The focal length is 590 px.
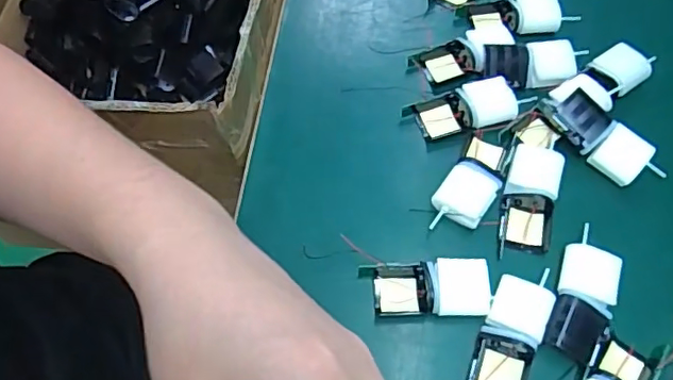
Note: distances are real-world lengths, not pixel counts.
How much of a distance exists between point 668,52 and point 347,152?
0.952 ft

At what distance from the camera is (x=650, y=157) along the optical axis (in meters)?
0.434

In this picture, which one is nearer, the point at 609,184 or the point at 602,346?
the point at 602,346

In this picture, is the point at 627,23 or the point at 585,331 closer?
the point at 585,331

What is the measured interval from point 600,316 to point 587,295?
1.5cm

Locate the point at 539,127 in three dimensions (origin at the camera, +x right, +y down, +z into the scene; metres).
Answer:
(0.161, -0.050, 0.463)

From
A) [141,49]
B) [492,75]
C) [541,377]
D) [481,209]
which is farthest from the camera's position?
[141,49]

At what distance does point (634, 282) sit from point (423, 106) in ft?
0.655

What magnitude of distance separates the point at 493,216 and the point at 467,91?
10.8cm

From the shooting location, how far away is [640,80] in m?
0.480

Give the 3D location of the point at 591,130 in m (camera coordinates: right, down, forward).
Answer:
(0.192, -0.045, 0.440)

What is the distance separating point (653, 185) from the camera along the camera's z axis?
1.438 ft

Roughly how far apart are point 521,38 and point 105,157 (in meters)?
0.365

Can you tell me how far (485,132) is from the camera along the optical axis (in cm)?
46.1

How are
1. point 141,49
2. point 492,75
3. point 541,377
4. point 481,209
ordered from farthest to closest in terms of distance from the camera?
point 141,49, point 492,75, point 481,209, point 541,377

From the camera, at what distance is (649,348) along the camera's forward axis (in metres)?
0.392

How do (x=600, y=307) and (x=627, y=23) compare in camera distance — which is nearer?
(x=600, y=307)

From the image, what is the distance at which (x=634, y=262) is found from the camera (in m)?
0.418

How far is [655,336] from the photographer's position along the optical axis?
39.4cm

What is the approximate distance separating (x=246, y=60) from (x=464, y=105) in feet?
0.569

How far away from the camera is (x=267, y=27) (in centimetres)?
50.1

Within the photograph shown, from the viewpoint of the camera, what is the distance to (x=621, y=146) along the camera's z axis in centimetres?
43.8

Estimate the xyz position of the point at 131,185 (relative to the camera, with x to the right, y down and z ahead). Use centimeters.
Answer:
(-9.1, -0.2, 26.6)
